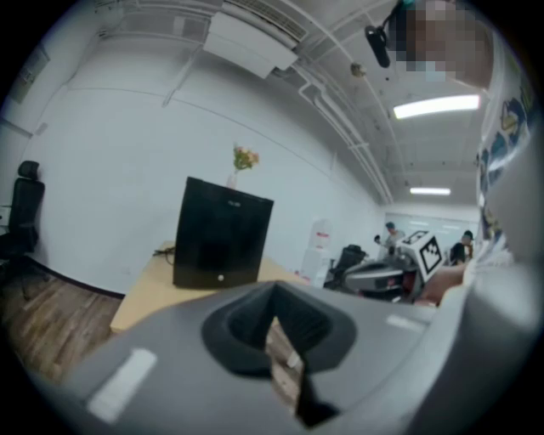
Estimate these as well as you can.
the spot at (325, 166) z distance from camera:
2.16 m
depth to the spot at (350, 229):
2.89 m
the spot at (194, 276) camera range:
0.47 m
